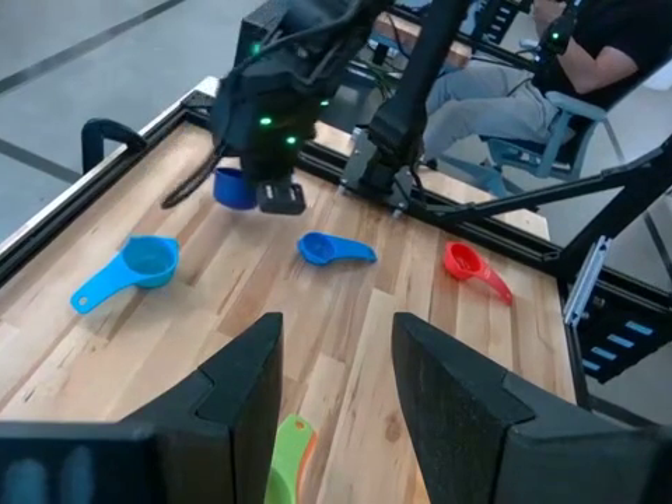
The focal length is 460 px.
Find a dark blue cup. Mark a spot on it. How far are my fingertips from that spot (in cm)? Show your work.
Where the fingertips would meet: at (344, 335), depth: about 11.0 cm
Dark blue cup: at (233, 191), depth: about 61.9 cm
Ahead = object depth - fingertip depth = 61.9 - 11.0 = 50.9 cm
Right of the fingertips: about -10.4 cm
Down from the fingertips: about -10.7 cm
Distance = sqrt(ahead^2 + right^2 + down^2) = sqrt(50.9^2 + (-10.4)^2 + (-10.7)^2) = 53.0 cm
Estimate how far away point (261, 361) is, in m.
0.077
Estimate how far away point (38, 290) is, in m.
0.517
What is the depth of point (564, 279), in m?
0.806
